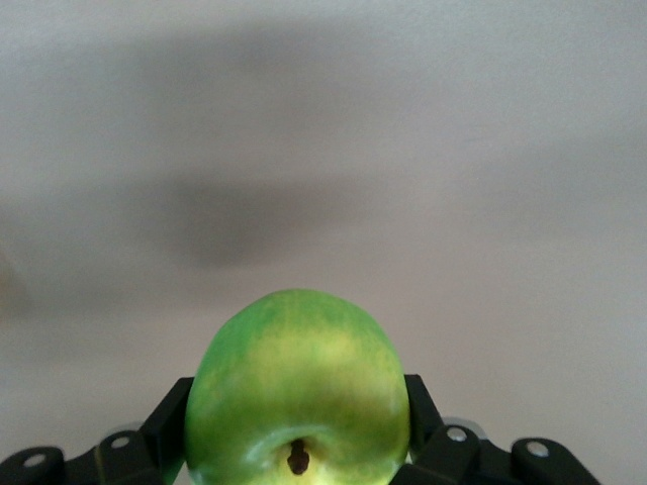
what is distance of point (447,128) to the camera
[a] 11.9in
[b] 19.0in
[a]
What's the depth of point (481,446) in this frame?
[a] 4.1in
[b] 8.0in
[a]
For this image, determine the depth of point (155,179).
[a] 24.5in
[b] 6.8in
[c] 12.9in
[c]
